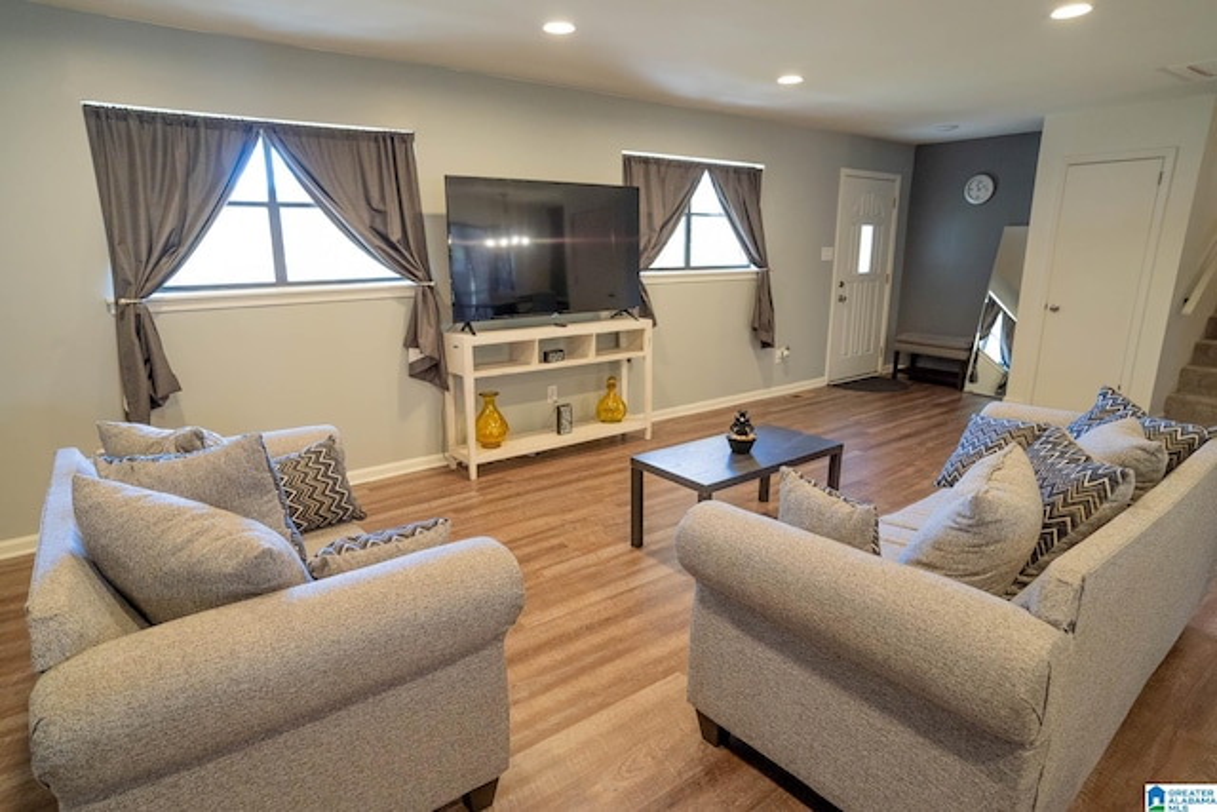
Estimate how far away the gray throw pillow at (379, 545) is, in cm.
153.1
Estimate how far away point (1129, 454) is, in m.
1.706
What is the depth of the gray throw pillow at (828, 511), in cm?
158.9
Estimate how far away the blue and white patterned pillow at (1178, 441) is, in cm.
191.0
